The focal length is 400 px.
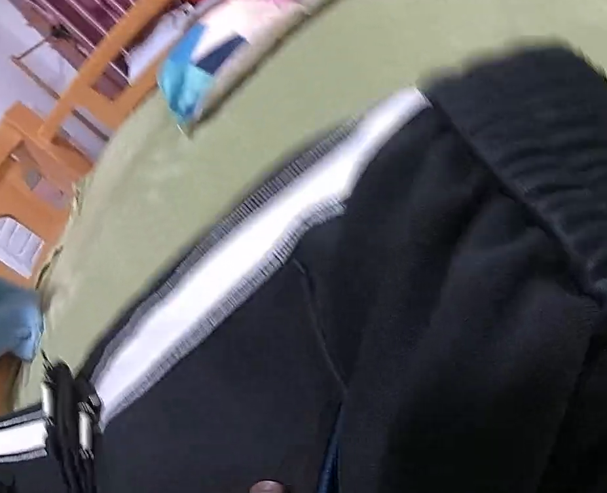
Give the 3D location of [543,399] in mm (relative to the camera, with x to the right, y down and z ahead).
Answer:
(38, 24, 52)

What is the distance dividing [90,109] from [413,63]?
3.435 ft

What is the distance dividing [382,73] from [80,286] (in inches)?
20.77

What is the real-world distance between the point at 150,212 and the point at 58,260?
1.930 feet

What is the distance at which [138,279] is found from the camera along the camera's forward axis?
1.268 ft

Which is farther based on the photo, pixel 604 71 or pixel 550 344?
pixel 604 71

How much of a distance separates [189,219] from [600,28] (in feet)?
1.201

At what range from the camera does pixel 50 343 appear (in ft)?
1.896

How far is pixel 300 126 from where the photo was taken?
0.332 m

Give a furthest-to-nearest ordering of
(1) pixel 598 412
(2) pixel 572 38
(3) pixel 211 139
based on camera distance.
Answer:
1. (3) pixel 211 139
2. (2) pixel 572 38
3. (1) pixel 598 412

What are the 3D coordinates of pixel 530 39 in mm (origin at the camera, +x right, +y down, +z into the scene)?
(142, -151, 220)

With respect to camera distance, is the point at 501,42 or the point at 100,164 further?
the point at 100,164

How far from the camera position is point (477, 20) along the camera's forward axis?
274 millimetres

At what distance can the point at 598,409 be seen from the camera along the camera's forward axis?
5.0 centimetres

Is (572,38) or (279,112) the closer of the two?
(572,38)

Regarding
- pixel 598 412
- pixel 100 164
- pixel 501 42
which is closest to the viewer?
pixel 598 412

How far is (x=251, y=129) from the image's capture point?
0.403 metres

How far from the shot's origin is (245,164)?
35.8 centimetres

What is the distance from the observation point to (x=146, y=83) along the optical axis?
3.268 feet

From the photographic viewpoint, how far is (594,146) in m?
0.074

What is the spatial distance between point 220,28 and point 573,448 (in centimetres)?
62.6

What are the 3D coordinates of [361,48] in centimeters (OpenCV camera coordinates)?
(4.6, -19.7, 36.5)

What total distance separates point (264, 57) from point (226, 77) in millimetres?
69
